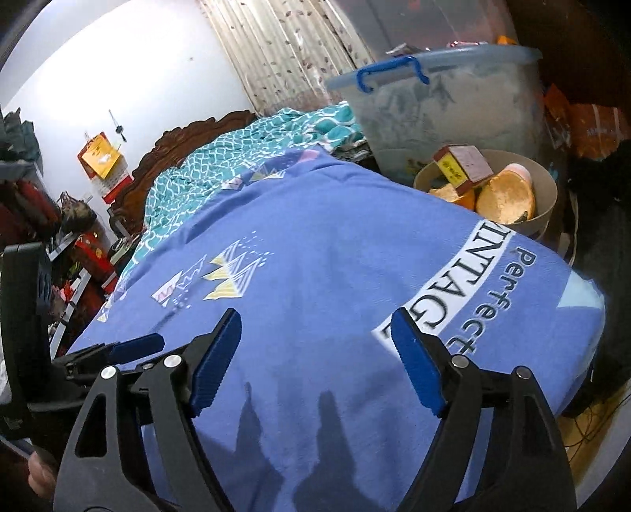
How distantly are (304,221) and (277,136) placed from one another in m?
1.293

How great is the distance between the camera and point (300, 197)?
0.412m

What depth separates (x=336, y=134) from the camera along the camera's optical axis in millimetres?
644

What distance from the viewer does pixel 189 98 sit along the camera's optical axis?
5.950 ft

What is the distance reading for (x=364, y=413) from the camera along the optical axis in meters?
0.118

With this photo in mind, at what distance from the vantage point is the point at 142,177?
1805 mm

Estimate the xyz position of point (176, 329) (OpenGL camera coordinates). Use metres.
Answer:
(-0.178, -0.097, -0.265)

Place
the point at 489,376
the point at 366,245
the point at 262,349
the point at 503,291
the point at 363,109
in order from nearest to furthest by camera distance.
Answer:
the point at 489,376
the point at 503,291
the point at 262,349
the point at 366,245
the point at 363,109

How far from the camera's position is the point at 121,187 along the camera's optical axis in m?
1.730

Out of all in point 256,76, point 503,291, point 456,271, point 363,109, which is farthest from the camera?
point 256,76

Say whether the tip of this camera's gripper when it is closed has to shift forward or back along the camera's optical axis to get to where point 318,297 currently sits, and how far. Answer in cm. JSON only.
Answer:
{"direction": "forward", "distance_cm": 8.0}

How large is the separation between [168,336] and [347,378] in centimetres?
24.3

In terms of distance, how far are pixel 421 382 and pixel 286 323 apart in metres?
0.142

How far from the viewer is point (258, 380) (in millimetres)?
165

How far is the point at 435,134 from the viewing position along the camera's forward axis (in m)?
0.379

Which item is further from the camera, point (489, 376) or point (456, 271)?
point (456, 271)

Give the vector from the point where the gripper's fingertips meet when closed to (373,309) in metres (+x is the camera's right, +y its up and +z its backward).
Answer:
(0.042, -0.006, -0.047)

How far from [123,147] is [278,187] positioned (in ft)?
7.416

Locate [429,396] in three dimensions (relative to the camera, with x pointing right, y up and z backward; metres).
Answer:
(0.039, -0.049, -0.067)

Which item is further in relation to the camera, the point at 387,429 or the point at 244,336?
the point at 244,336

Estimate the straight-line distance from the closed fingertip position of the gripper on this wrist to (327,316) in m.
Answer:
0.063

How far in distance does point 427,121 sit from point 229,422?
0.515 meters

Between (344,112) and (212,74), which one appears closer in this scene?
(344,112)

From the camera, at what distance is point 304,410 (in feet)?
0.435

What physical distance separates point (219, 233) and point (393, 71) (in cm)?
45.9

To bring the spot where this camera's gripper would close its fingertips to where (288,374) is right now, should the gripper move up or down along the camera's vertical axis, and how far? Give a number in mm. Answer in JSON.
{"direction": "down", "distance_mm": 51}

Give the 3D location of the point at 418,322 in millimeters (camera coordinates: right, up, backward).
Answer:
(71, -47, -152)
